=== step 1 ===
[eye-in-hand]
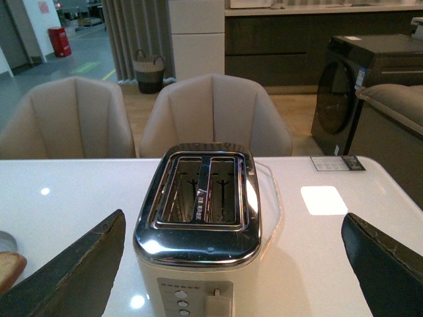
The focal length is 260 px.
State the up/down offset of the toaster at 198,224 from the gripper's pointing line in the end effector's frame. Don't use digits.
Down six inches.

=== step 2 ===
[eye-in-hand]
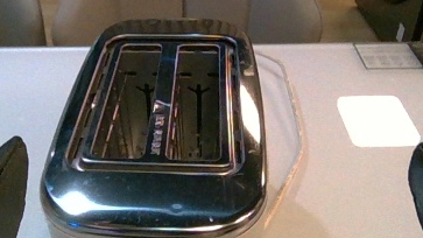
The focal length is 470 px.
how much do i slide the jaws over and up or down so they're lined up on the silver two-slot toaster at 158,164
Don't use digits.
Left one inch, down six inches.

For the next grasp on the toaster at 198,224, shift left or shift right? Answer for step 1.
Left.

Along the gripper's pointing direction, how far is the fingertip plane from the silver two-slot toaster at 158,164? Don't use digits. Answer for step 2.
Six inches.

